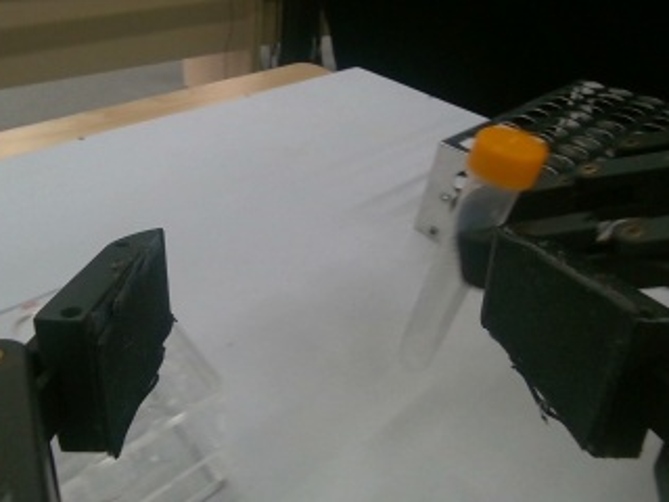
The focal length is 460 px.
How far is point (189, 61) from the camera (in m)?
2.307
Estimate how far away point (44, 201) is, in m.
0.349
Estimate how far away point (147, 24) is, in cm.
152.1
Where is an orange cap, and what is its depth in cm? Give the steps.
Location: (509, 153)
Opposite edges: (474, 147), (539, 168)
Size in the image = √((539 - 474)² + (168 - 147)²) = 68 px
Physical size ≈ 1.9 cm
Depth = focal length × physical size / size in the image = 460 × 1.9 / 68 = 12.9 cm
